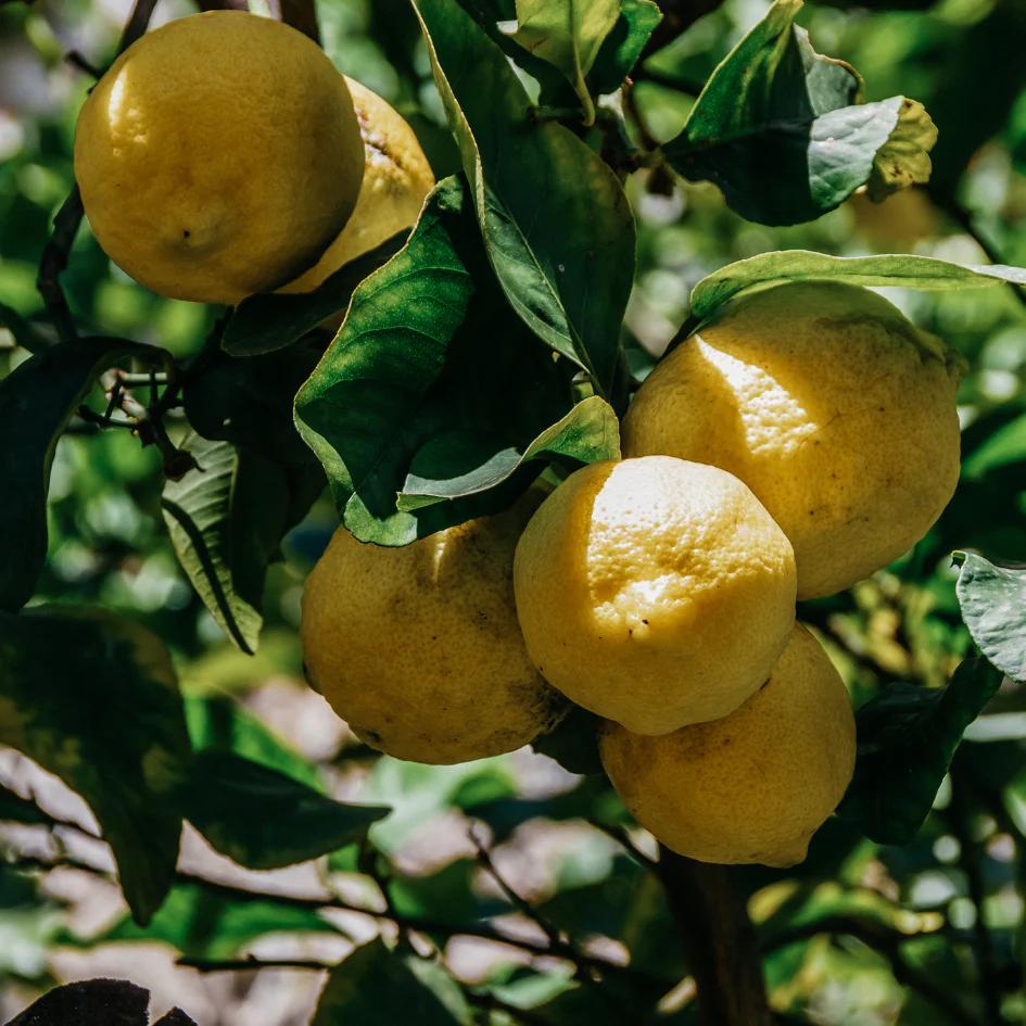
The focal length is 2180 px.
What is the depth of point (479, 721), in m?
0.555
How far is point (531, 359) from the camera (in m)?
0.559
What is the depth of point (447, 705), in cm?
55.1
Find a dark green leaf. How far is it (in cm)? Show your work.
Location: (439, 390)
Edge pixels: (426, 533), (458, 181)
Span in the image = √((458 - 426)² + (533 - 181)²) = 353 px
Physical span ≈ 8.6 cm
Distance from the camera = focal length · physical span / span in the image = 2180 · 8.6 / 353 = 53.1 cm
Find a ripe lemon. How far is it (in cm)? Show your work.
Location: (815, 422)
Edge pixels: (682, 344), (949, 497)
Span in the image = √((949 - 682)² + (497 - 344)²) = 308 px
Physical span ≈ 7.6 cm
Distance from the camera = focal length · physical span / span in the image = 2180 · 7.6 / 308 = 53.8 cm
